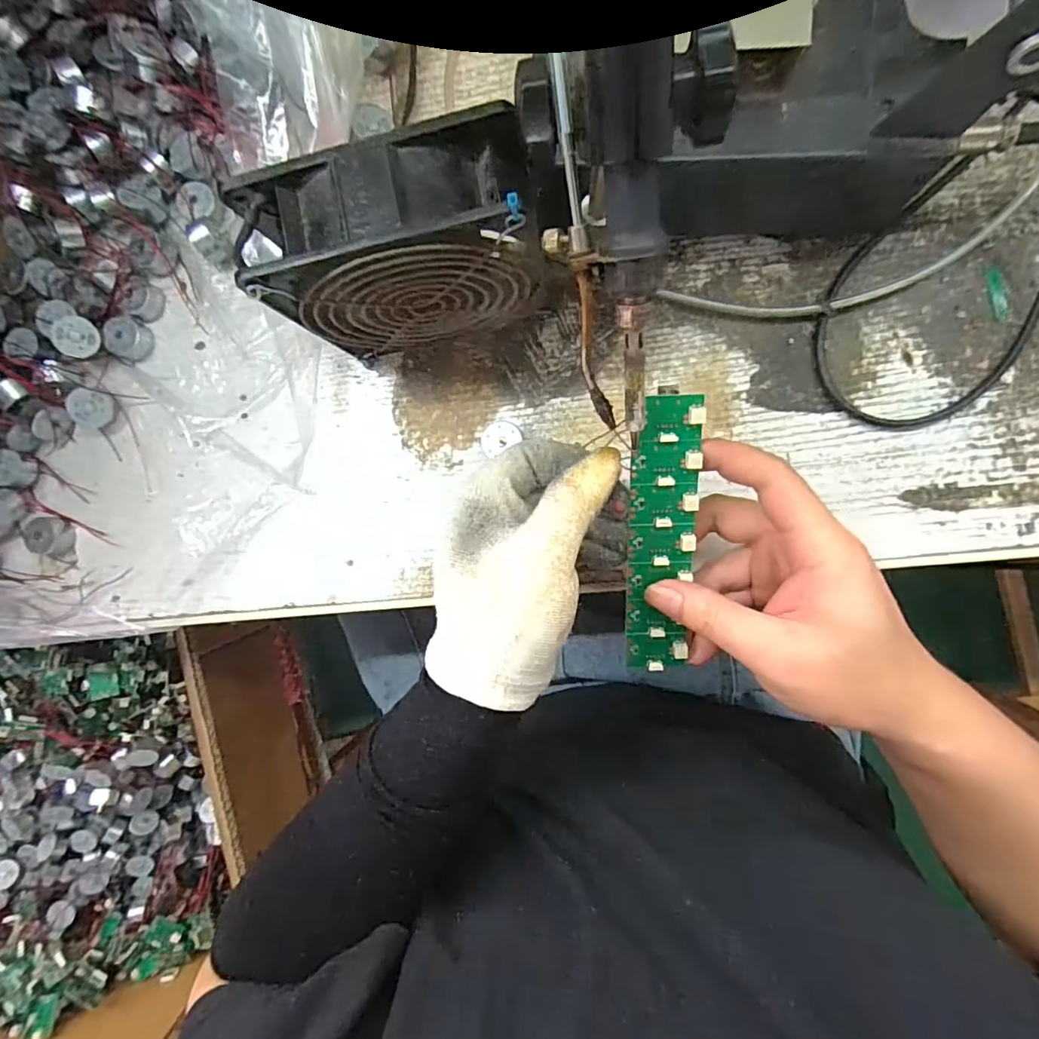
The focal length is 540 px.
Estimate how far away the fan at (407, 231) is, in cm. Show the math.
Edges: (237, 286), (533, 204)
Actual span ~ 14.9 cm
Apparent span = sqrt((533 - 237)**2 + (286 - 204)**2) = 307 px
Distance from the camera = focal length * actual span / apparent span = 540 * 14.9 / 307 = 26.2 cm
